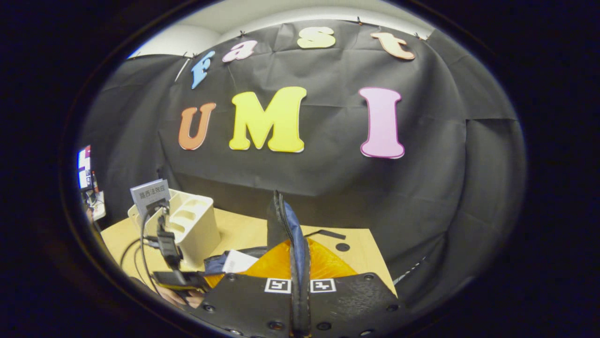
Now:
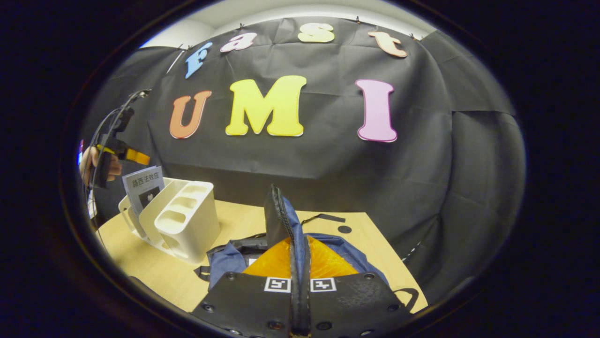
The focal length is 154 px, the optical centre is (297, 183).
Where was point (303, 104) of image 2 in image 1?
[304, 118]
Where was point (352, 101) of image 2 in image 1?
[356, 112]
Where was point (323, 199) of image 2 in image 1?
[325, 215]
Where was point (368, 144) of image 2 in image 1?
[372, 161]
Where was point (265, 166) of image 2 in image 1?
[266, 181]
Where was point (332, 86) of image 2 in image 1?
[334, 96]
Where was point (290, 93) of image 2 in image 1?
[290, 106]
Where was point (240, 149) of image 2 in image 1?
[243, 164]
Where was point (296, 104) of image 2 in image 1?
[296, 118]
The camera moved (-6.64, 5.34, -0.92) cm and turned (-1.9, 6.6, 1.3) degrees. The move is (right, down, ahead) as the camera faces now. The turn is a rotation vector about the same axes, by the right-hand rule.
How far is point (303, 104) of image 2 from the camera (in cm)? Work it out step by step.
In image 1: (304, 118)
Lens distortion: too large to triangulate
Depth by eye ≈ 53.3 cm
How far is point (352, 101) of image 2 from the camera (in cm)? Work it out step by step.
In image 1: (356, 112)
Lens distortion: too large to triangulate
Depth by eye ≈ 48.8 cm
